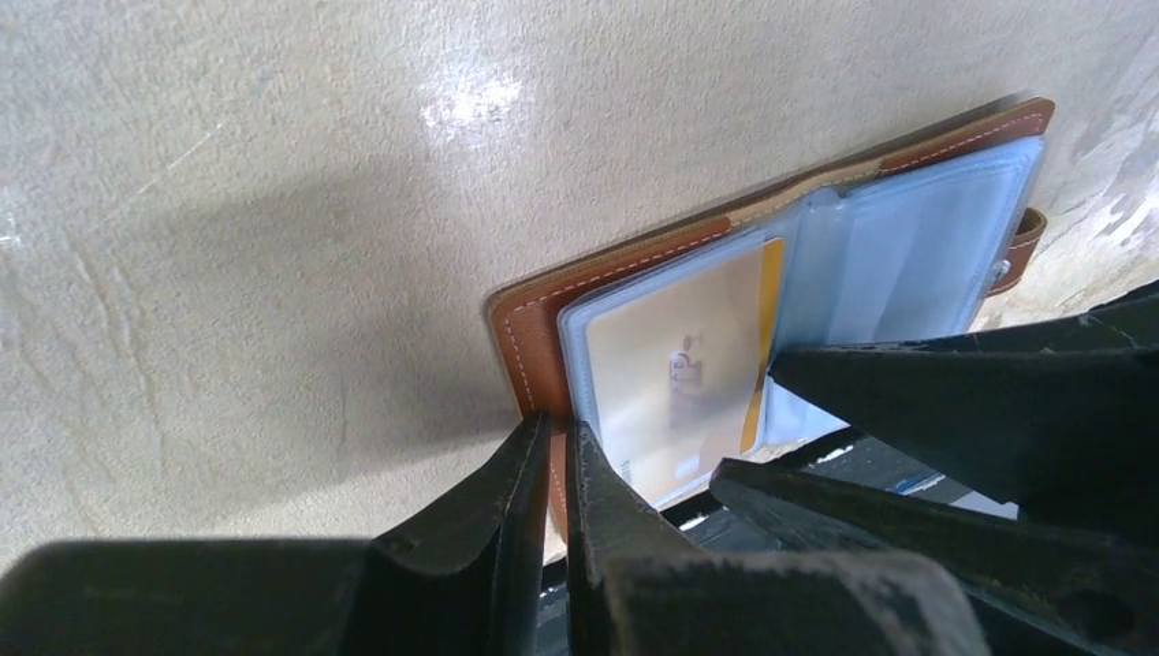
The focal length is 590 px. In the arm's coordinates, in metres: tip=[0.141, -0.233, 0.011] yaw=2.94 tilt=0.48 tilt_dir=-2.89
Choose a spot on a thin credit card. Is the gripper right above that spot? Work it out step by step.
Thin credit card: pixel (678, 347)
Where the gripper would land: (548, 414)
Error right in the image ≈ 0.032 m
Error up in the image ≈ 0.018 m
Image right, in the arm's axes = (cos(yaw), sin(yaw)) = (cos(2.94), sin(2.94)) = (-0.980, 0.200)
Image up, in the arm's axes = (-sin(yaw), cos(yaw)) = (-0.200, -0.980)
Move = error right * image right + error up * image up = 0.032 * (-0.980, 0.200) + 0.018 * (-0.200, -0.980) = (-0.035, -0.011) m
Goal = tip + move = (0.141, -0.233) + (-0.035, -0.011) = (0.106, -0.244) m
Distance to move = sqrt((-0.035)^2 + (-0.011)^2) = 0.037 m
Lined up (within 0.02 m)? 0.037 >= 0.02, so no
